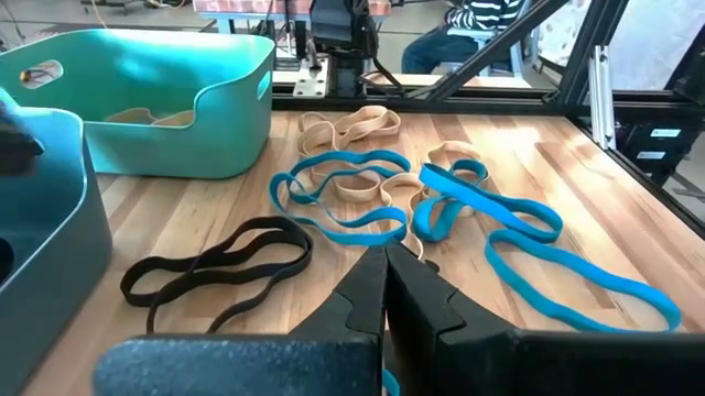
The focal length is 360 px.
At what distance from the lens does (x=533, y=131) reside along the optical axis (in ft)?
1.740

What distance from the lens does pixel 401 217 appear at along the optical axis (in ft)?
1.064

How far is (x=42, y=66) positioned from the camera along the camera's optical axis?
41.6 centimetres

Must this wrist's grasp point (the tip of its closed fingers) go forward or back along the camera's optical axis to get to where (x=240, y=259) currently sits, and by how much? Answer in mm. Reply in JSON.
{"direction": "forward", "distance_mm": 200}

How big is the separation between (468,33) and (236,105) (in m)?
1.755

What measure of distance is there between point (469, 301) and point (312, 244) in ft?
0.839

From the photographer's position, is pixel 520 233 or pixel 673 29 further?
pixel 673 29

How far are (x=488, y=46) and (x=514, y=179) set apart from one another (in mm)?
222

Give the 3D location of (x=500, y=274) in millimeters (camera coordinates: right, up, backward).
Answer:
(126, -63, -307)

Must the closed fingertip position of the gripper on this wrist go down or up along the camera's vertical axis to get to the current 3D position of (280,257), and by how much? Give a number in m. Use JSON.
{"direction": "down", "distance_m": 0.032}

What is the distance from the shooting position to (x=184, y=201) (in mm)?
378

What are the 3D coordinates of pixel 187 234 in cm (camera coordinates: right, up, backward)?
(-15.9, -3.2, -33.9)

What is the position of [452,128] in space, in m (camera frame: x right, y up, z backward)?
(0.145, 0.109, -0.533)

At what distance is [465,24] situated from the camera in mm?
1784

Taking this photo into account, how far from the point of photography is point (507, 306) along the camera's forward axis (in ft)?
0.936

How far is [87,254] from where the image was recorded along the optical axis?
270 millimetres

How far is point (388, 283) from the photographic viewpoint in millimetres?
86

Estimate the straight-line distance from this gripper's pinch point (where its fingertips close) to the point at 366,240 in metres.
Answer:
0.207

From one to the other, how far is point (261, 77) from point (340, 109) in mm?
182

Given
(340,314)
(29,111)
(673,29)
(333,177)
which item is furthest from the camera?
(673,29)

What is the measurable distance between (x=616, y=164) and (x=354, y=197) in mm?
355

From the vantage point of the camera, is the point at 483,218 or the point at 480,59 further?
the point at 480,59

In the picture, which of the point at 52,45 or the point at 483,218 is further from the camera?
the point at 52,45

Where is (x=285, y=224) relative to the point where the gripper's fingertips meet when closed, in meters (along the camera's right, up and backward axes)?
(-0.074, -0.003, -0.221)

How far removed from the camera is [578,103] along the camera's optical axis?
0.563 metres

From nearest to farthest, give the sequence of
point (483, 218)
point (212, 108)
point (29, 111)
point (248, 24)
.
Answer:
point (29, 111) < point (212, 108) < point (483, 218) < point (248, 24)

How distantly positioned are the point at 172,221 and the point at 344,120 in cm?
25.2
